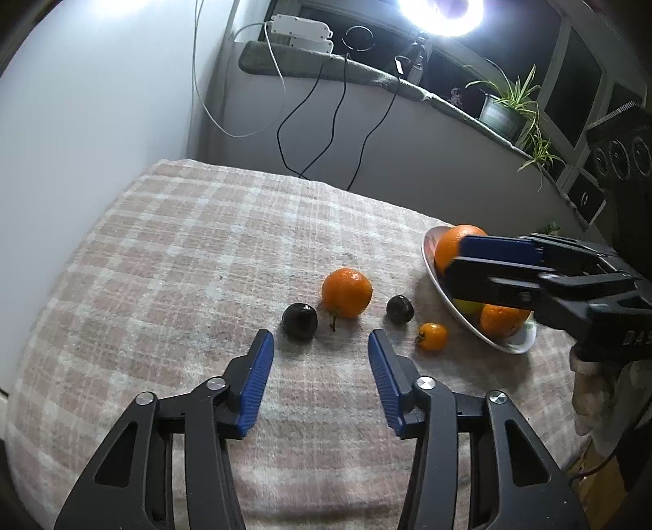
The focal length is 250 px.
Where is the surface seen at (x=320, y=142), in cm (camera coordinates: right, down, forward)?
(-0.2, -29.1, 51.5)

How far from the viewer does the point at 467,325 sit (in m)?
0.176

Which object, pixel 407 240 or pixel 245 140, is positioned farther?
pixel 245 140

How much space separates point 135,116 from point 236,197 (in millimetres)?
189

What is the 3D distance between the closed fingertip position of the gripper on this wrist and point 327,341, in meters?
0.046

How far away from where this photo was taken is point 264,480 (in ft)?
0.314

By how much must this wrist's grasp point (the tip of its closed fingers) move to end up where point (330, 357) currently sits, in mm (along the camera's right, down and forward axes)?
(7, 24, 34)

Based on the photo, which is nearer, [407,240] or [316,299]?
[316,299]

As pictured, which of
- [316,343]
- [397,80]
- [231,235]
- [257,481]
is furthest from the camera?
[397,80]

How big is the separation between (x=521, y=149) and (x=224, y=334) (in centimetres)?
88.4

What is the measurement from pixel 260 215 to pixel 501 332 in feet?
0.841

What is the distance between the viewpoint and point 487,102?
51.5cm

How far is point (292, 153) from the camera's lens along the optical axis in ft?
1.733

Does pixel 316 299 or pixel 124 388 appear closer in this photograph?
pixel 124 388

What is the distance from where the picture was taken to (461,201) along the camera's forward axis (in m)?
0.648

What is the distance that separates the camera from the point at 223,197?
25.3 centimetres

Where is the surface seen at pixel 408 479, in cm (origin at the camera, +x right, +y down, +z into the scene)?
(5.4, 13.0, 10.9)

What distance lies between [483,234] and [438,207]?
0.501 m

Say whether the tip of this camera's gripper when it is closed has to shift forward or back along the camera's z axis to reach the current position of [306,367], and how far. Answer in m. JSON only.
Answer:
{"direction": "forward", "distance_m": 0.023}

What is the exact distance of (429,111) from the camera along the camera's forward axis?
467 millimetres

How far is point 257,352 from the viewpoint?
9.7 centimetres

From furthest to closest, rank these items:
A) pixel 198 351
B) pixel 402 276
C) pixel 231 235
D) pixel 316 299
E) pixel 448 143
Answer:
pixel 448 143 → pixel 402 276 → pixel 231 235 → pixel 316 299 → pixel 198 351

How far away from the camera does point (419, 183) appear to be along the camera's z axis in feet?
2.004

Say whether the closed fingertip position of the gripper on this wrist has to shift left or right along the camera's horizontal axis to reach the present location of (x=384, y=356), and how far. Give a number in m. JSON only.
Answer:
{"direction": "right", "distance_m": 0.025}

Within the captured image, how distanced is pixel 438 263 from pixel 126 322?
0.274m

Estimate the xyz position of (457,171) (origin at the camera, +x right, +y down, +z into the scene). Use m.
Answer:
(0.373, -0.273, 0.578)

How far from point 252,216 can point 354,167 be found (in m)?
0.417
